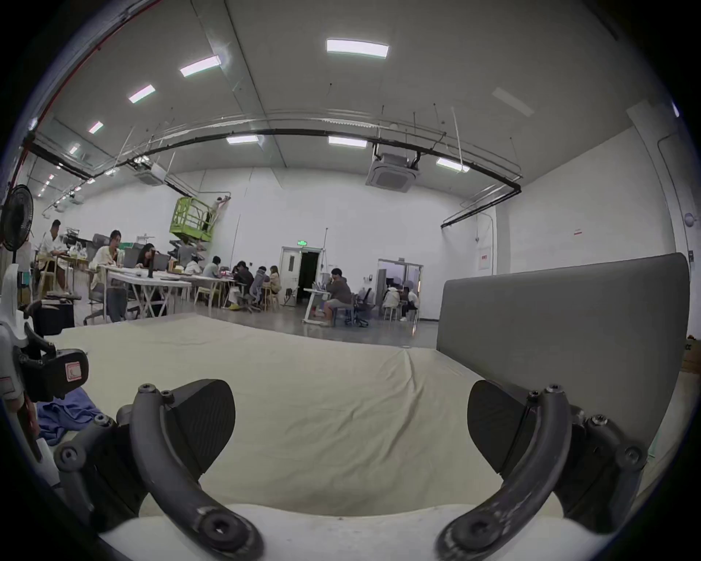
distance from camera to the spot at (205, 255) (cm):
683.1
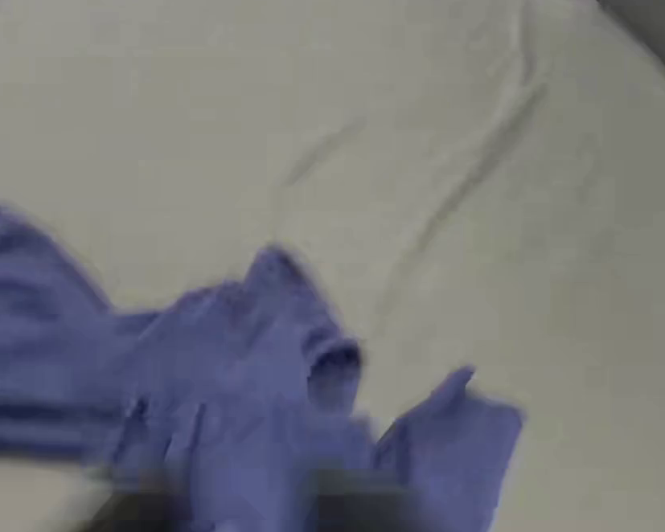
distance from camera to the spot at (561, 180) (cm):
47.4
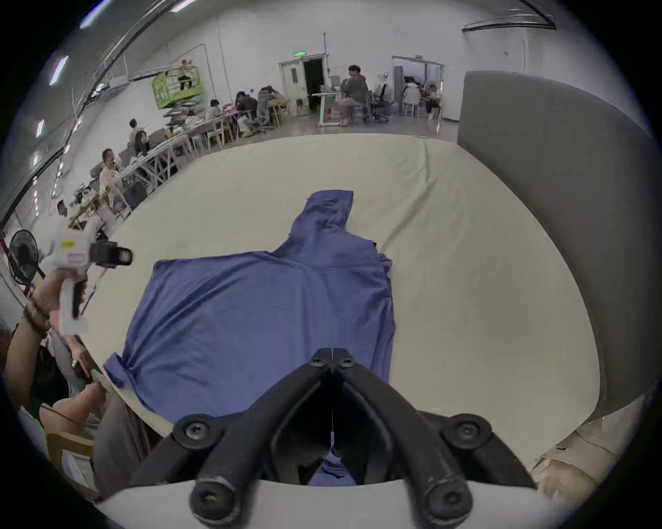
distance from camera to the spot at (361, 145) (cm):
83.1
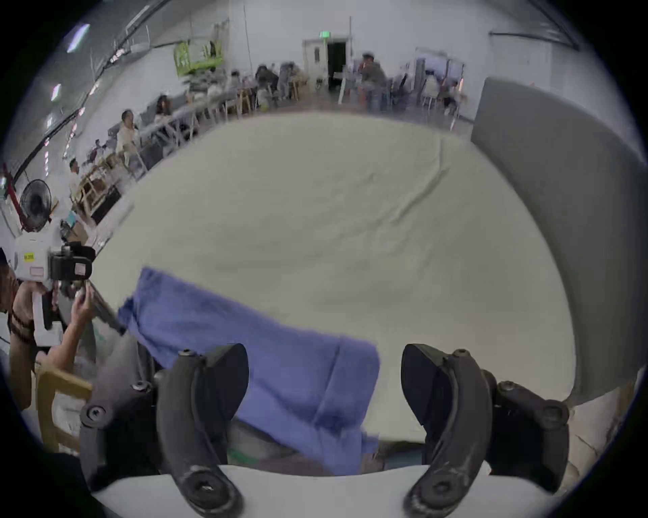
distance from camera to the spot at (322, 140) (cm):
70.6
